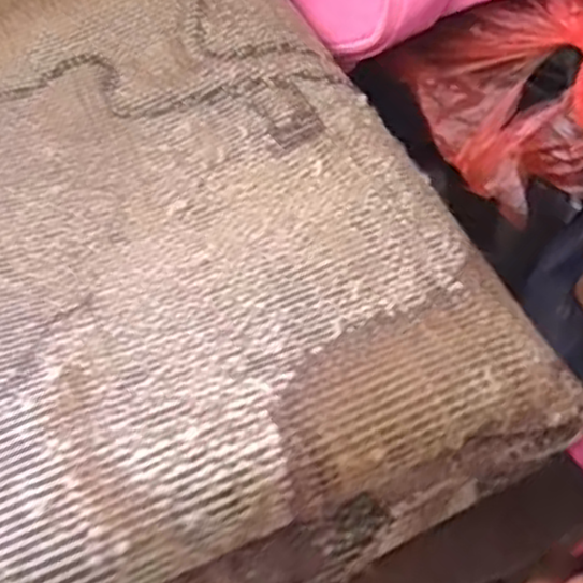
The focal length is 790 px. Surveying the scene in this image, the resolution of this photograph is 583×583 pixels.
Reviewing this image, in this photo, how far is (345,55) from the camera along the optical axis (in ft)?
1.68

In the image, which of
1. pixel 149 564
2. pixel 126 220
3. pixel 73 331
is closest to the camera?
pixel 149 564

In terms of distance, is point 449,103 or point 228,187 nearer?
point 228,187

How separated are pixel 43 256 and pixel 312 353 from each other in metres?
0.16

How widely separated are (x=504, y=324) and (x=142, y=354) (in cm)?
17.0

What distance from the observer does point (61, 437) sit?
34.8 centimetres

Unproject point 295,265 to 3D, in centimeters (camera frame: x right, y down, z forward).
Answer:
(0.2, -1.4, 41.7)

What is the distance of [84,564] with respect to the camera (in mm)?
328

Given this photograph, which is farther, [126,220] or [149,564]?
[126,220]

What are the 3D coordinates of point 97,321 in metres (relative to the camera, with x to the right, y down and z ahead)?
(-0.098, 0.015, 0.398)

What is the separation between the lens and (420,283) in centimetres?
40.6

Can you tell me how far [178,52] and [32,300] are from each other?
0.653 ft

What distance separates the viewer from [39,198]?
17.86 inches

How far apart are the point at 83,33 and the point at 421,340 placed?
314 mm

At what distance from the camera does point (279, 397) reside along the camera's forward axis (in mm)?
362

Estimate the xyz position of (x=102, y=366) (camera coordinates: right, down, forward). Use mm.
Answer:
(-89, 35, 376)

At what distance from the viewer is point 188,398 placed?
14.31 inches

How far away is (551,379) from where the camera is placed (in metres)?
0.37

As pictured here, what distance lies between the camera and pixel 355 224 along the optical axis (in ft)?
1.41

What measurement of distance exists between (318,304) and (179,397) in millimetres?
83

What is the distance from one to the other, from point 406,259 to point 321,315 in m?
0.06

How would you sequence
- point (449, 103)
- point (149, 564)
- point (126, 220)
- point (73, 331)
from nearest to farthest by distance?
point (149, 564) < point (73, 331) < point (126, 220) < point (449, 103)

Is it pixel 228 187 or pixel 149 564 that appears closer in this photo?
pixel 149 564
